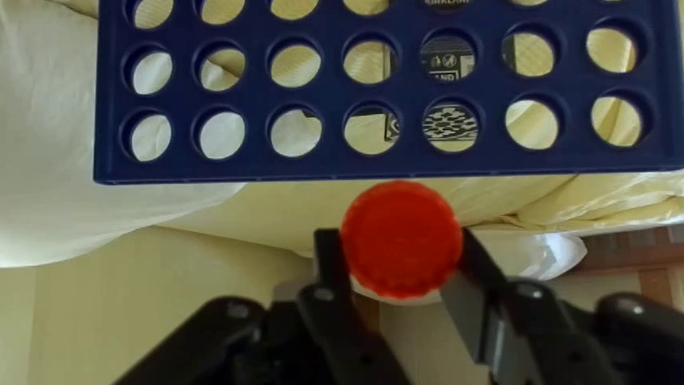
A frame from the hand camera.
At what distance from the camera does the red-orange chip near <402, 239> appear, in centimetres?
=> I'd say 15.3 cm.
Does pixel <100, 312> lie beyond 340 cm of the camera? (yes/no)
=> no
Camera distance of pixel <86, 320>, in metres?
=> About 1.411 m from the camera.
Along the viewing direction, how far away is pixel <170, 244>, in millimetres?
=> Pixel <170, 244> sits about 1628 mm away.
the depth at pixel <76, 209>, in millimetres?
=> Pixel <76, 209> sits about 601 mm away.
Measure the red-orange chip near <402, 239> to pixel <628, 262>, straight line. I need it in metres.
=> They're about 1.694 m apart.
